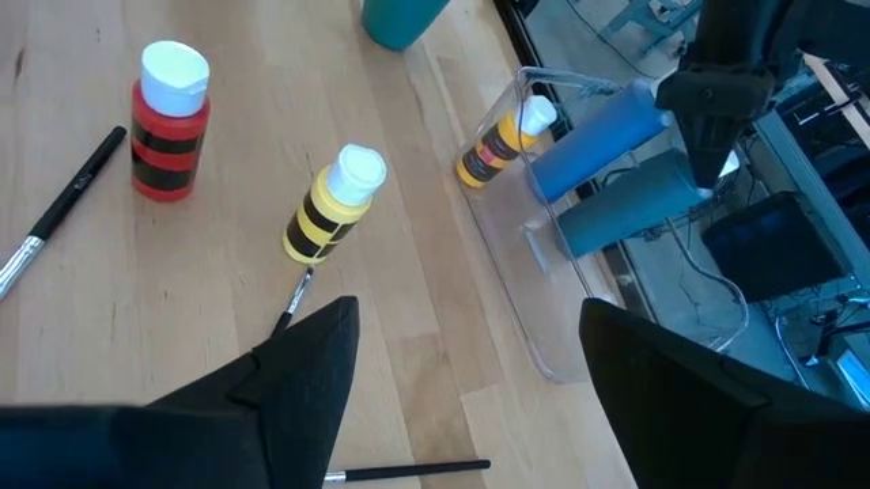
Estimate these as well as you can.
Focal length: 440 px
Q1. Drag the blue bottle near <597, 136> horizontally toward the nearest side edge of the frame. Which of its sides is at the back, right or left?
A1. left

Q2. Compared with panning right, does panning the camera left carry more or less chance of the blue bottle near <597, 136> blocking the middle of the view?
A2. less

